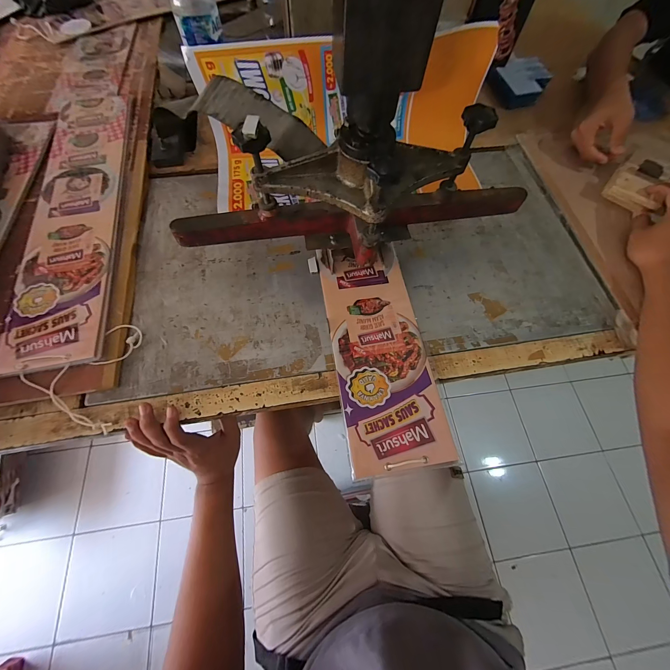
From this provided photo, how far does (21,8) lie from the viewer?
2.299 feet

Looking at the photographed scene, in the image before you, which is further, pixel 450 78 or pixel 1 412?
pixel 450 78

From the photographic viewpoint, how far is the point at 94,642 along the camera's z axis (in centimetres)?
95.3

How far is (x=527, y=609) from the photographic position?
102.0 cm

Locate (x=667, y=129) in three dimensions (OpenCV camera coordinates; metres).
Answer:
(0.715, -0.443, 0.606)

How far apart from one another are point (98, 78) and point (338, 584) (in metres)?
1.084

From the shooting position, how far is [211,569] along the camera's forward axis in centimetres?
38.1

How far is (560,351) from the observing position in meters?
0.404

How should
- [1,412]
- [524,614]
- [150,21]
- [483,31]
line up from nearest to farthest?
[1,412] → [483,31] → [150,21] → [524,614]

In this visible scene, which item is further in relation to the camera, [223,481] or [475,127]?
[223,481]

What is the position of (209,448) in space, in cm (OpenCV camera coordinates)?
(-17.8, 16.1, 40.1)

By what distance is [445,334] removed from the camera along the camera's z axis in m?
0.405

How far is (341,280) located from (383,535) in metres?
0.448

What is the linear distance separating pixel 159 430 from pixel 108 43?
2.945ft

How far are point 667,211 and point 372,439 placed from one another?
1.921ft

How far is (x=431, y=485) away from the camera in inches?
19.11

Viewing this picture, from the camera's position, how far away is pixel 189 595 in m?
0.361

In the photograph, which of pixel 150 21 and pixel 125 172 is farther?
pixel 150 21

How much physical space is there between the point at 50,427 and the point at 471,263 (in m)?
0.626

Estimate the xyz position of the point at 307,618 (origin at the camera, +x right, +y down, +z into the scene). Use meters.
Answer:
(-0.042, 0.429, 0.427)

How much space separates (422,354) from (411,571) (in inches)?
13.84

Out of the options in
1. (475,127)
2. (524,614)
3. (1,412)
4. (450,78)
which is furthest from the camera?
(524,614)

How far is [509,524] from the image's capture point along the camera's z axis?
3.689 ft
